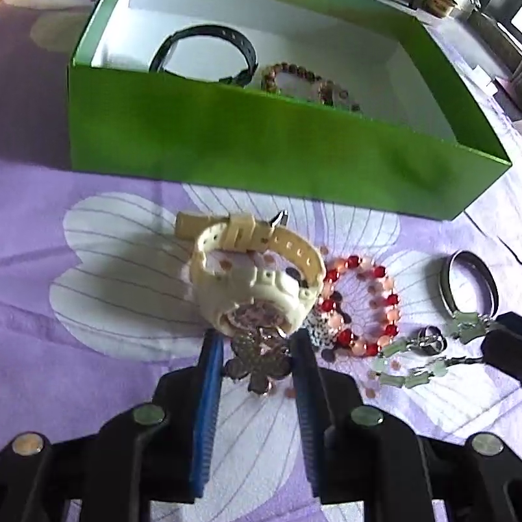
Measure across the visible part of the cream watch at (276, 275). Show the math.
Physical size ≈ 6.3 cm
Edge pixels: (190, 274), (324, 276)
Size in pixels = √((324 - 190)² + (276 - 274)²) = 134 px
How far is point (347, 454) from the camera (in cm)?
7.3
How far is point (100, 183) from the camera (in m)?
0.210
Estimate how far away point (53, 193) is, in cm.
19.6
